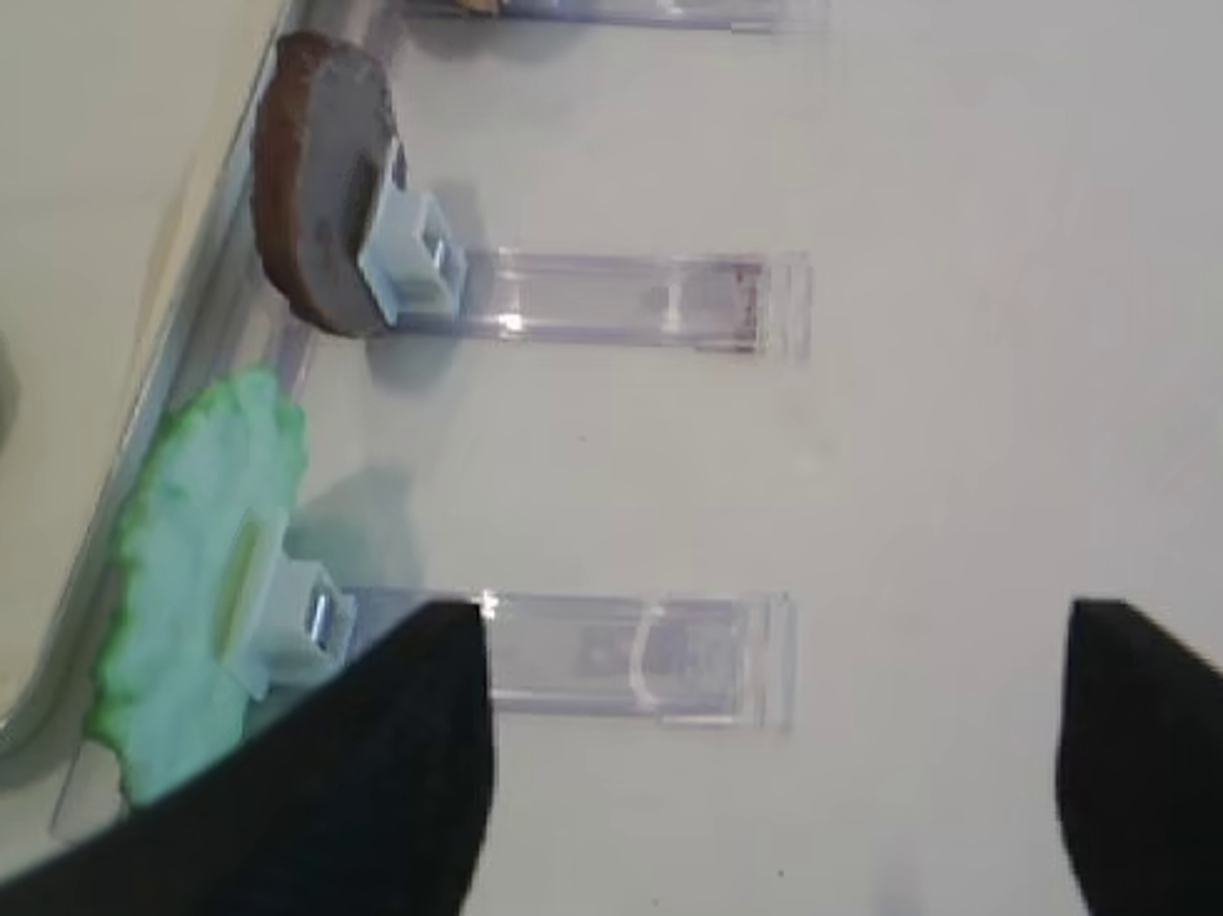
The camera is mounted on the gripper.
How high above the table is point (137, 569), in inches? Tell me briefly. Measured up from the table, point (137, 569) is at 4.0 inches.
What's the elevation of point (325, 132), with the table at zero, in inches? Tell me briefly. Point (325, 132) is 3.2 inches above the table.
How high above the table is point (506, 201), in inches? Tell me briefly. Relative to the table, the height of point (506, 201) is 0.0 inches.
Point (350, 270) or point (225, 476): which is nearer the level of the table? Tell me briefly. The one that's lower is point (350, 270).
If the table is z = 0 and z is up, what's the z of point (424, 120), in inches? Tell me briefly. Point (424, 120) is 0.0 inches above the table.
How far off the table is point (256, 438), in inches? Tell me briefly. Relative to the table, the height of point (256, 438) is 2.6 inches.
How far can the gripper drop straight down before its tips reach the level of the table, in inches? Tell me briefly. The fingertips are 8.8 inches off the table.
